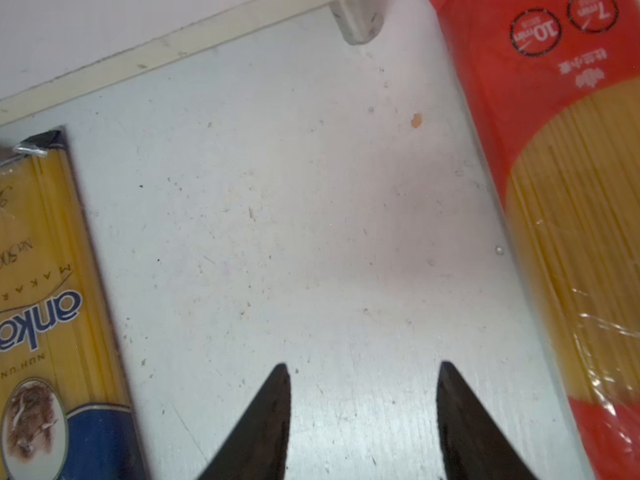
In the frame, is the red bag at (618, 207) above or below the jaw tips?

In the frame, the red bag at (618, 207) is above the jaw tips.

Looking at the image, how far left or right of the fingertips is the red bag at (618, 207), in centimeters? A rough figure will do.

Close to 11 cm to the right.

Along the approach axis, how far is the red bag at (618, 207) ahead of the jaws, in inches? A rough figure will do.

Close to 2 in.

